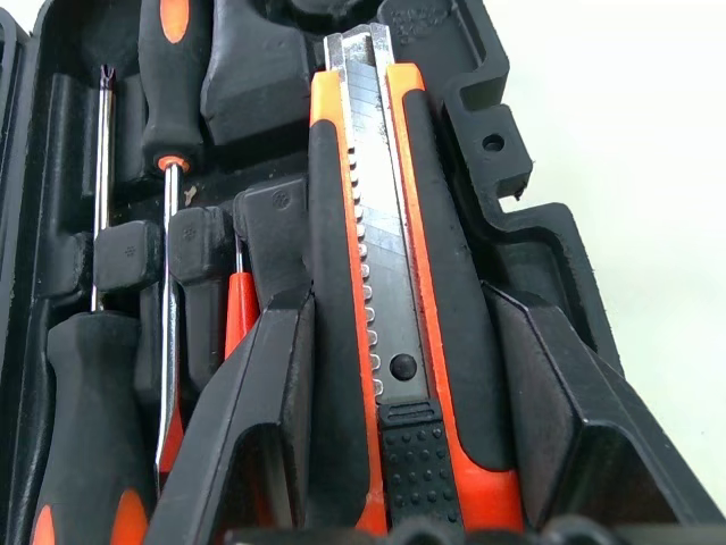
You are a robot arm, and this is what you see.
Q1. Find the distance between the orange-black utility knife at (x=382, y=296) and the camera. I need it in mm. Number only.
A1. 88

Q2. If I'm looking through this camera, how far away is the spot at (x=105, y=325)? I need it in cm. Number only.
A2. 11.7

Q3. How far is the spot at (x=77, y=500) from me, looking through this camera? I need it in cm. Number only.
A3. 10.0

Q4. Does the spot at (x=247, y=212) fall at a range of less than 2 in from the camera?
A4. nope

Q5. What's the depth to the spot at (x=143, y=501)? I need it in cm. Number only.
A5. 10.7

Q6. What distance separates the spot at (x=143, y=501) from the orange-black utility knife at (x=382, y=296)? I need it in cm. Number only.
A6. 7.8

